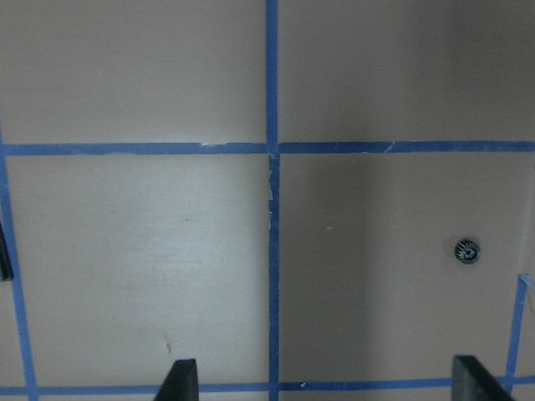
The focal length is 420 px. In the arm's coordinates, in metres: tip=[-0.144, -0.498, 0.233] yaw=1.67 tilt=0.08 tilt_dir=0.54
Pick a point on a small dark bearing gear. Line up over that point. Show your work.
Small dark bearing gear: pixel (468, 250)
Spot straight below the gripper: (296, 233)
Offset right in the picture ~ 0.161 m
Offset up in the picture ~ -0.021 m
Picture right, in the arm's axes = (cos(yaw), sin(yaw)) = (cos(1.67), sin(1.67)) = (-0.099, 0.995)
Picture up, in the arm's axes = (-sin(yaw), cos(yaw)) = (-0.995, -0.099)
Move = offset right * picture right + offset up * picture up = 0.161 * (-0.099, 0.995) + (-0.021) * (-0.995, -0.099) = (0.005, 0.162) m
Goal = tip + move = (-0.144, -0.498) + (0.005, 0.162) = (-0.139, -0.336) m
Length of the move = sqrt(0.005**2 + 0.162**2) = 0.162 m
Lined up to begin with (within 0.02 m)? 0.162 >= 0.02, so no
